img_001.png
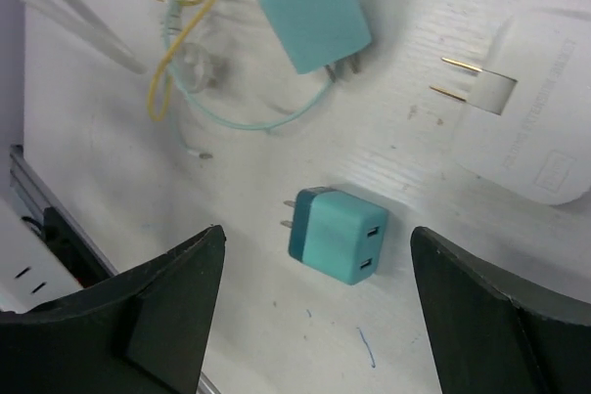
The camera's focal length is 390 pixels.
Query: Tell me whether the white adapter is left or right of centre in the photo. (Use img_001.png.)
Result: right
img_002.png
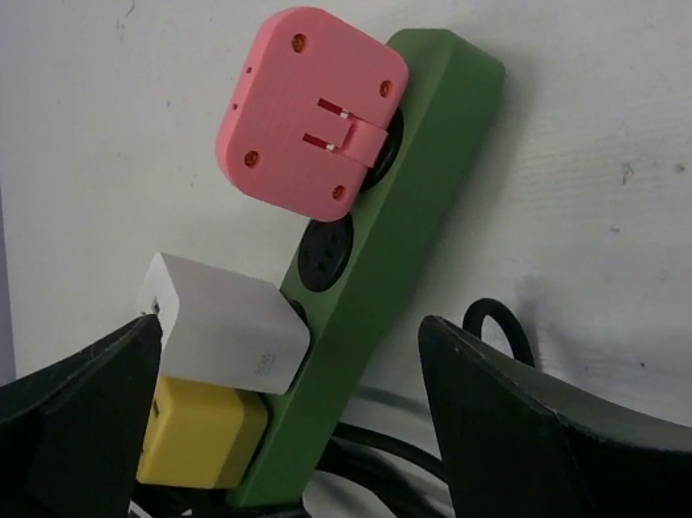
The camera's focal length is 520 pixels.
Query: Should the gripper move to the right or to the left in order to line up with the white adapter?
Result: left
